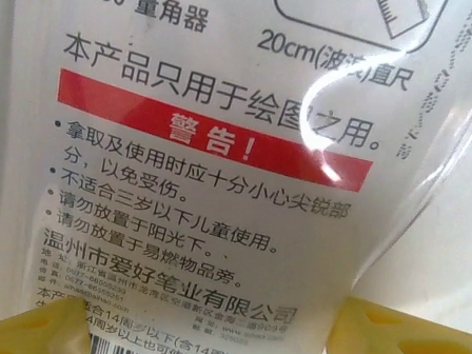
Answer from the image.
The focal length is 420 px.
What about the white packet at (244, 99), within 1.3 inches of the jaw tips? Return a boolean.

false

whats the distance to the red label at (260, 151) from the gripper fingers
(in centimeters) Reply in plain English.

The distance separating the red label at (260, 151) from the fingertips is 4.4 centimeters.

